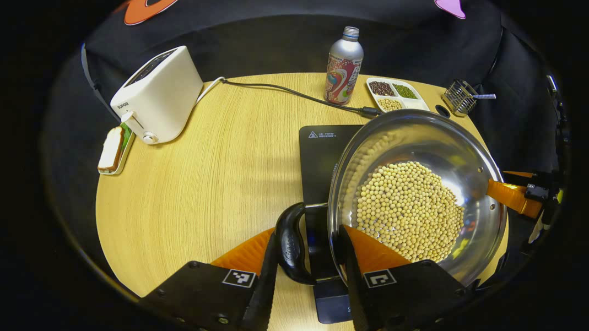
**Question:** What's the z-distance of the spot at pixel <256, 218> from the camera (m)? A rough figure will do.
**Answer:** 0.23m

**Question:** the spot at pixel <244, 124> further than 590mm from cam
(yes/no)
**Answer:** No

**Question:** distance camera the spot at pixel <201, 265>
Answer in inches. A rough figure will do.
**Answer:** 3in

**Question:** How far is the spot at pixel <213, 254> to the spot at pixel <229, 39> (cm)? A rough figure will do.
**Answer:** 49cm

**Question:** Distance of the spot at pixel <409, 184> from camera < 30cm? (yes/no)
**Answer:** Yes

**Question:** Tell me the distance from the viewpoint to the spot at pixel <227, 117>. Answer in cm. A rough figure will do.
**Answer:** 32cm

